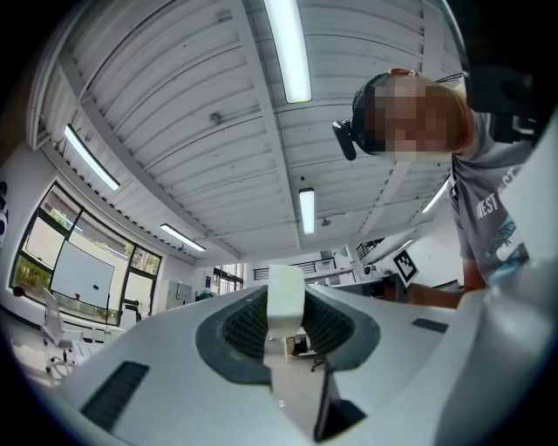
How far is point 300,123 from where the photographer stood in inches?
49.44

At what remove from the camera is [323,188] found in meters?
2.122

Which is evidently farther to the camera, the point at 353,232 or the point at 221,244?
the point at 353,232

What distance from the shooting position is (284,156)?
62.43 inches

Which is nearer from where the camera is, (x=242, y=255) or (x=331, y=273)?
(x=331, y=273)

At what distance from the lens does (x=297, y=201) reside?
234.9 cm

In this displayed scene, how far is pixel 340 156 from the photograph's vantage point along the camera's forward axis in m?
1.627

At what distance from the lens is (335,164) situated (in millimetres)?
1735

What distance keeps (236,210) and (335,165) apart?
1843mm

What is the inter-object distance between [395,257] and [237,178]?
76.56 inches

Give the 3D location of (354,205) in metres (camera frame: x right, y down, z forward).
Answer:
(1.577, -0.372, 2.575)

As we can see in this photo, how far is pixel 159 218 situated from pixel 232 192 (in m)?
1.947

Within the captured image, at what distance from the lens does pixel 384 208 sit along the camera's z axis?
2.378m

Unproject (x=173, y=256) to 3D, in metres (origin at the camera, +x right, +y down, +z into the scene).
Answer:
(-3.495, 1.113, 3.530)

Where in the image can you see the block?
[286, 300]

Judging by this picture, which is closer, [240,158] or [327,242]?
[240,158]

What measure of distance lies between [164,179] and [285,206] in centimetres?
210.4

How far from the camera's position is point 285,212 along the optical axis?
2590 mm
